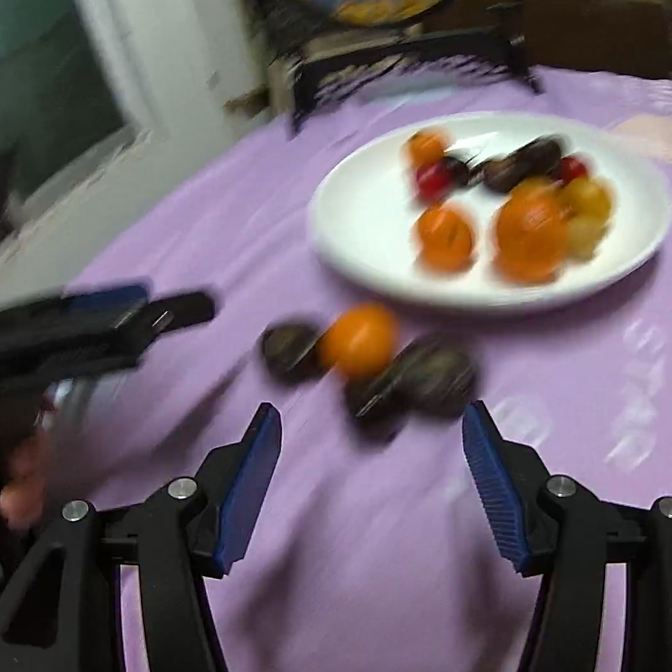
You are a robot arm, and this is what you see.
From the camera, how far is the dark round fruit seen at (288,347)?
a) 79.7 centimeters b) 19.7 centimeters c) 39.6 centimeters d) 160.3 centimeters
b
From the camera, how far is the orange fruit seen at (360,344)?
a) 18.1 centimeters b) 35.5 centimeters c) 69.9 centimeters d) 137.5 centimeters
a
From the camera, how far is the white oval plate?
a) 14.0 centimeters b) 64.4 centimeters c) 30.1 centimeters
c
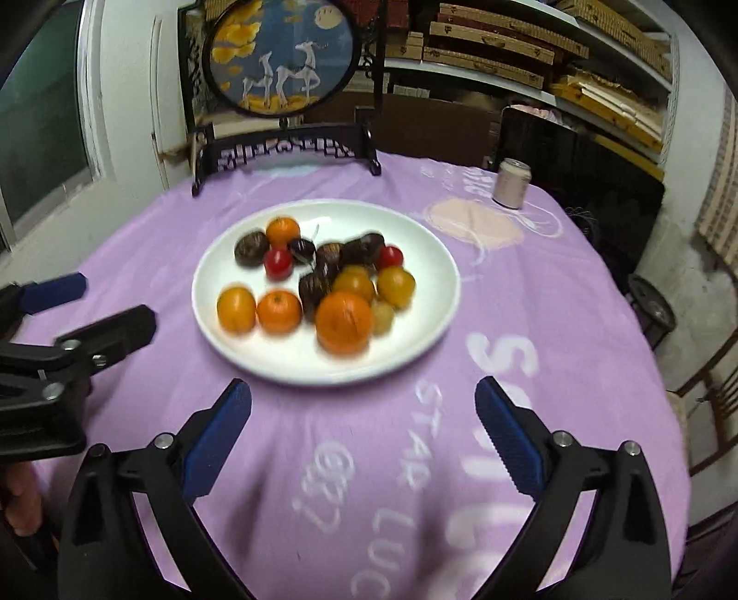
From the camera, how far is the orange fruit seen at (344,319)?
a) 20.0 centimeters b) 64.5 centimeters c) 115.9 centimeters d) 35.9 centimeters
a
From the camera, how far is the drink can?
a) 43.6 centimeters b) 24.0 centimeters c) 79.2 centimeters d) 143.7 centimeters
a
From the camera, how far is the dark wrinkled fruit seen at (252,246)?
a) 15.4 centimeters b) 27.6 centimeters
b
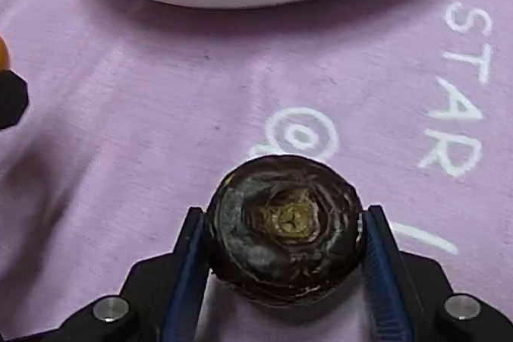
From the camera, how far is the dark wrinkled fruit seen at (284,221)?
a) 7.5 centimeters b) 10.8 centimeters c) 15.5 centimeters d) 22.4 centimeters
b
